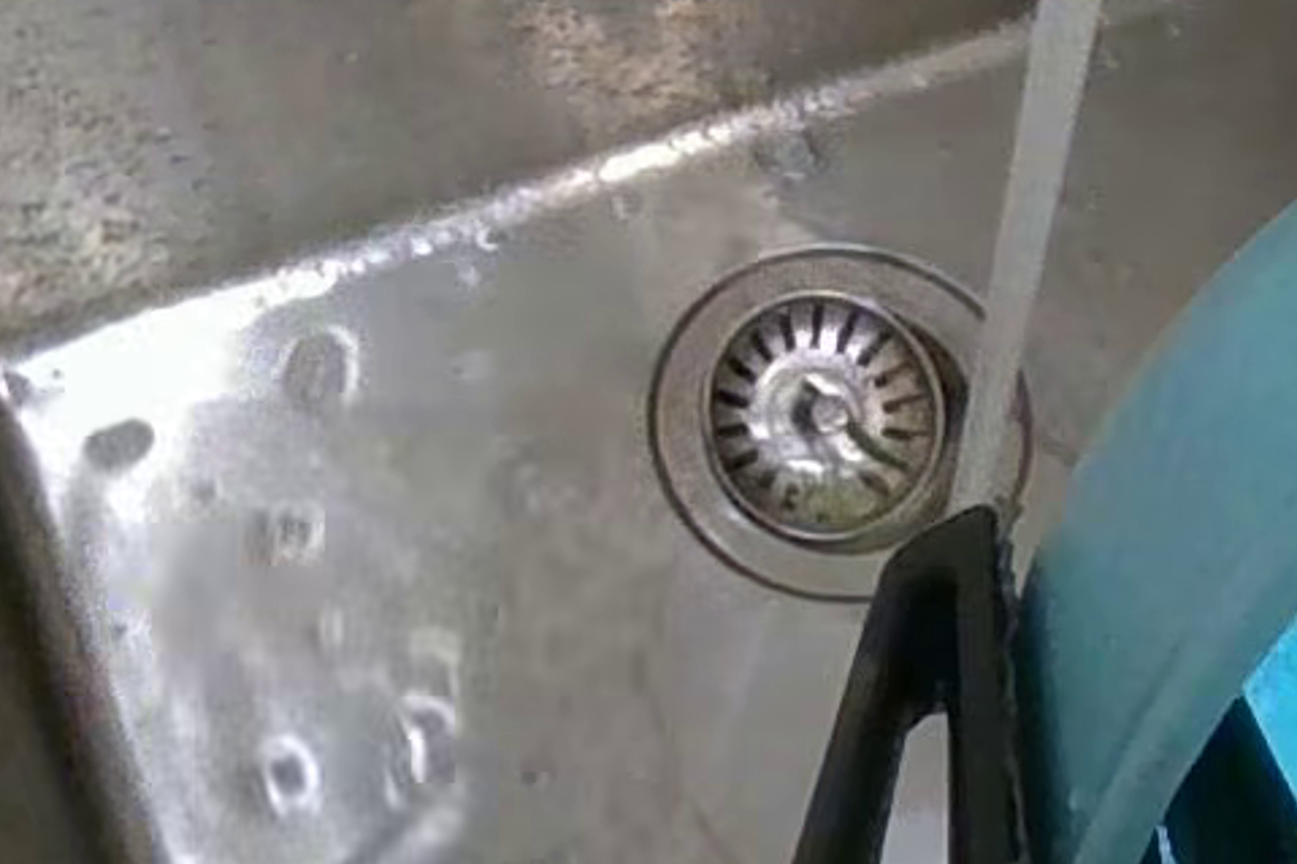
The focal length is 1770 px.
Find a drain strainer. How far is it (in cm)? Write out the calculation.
Location: (813, 356)
Opposite edges: (778, 587), (834, 250)
Size in pixels = sqrt((834 - 778)^2 + (587 - 250)^2) = 342 px
True size ≈ 11.1 cm
Depth = focal length * true size / size in pixels = 1770 * 11.1 / 342 = 57.4 cm
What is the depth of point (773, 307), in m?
0.55
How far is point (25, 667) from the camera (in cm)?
47.8
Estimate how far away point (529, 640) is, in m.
0.52
